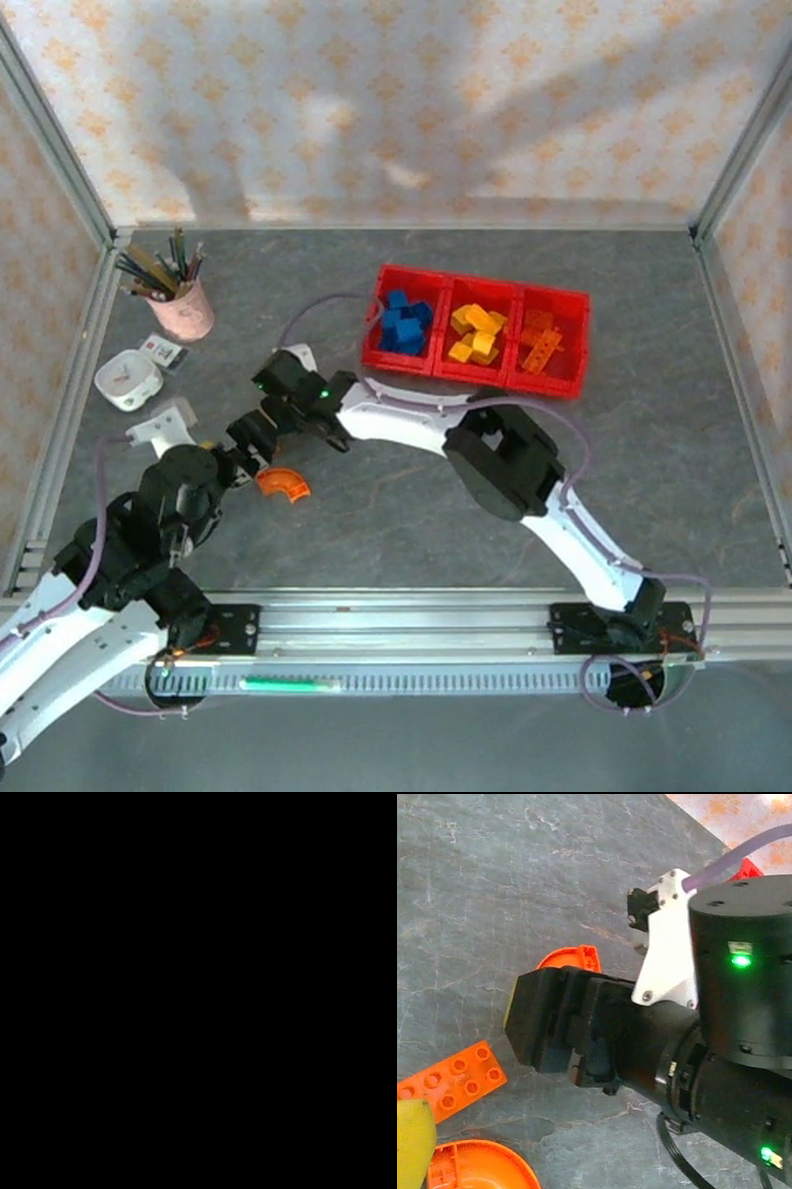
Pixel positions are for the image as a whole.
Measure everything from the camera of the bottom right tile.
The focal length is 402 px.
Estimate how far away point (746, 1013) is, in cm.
13.8
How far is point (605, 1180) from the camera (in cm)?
28.3
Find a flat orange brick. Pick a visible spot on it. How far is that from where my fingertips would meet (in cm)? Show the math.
Where the fingertips would meet: at (627, 1118), depth ≈ 9.4 cm
Flat orange brick: at (449, 1081), depth ≈ 24.2 cm
Ahead = object depth − fingertip depth = 24.2 − 9.4 = 14.8 cm
Right of the fingertips ≈ -10.6 cm
Down from the fingertips ≈ 3.3 cm
Distance = √(ahead² + right² + down²) = √(14.8² + (-10.6)² + 3.3²) = 18.5 cm
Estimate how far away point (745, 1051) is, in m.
0.145
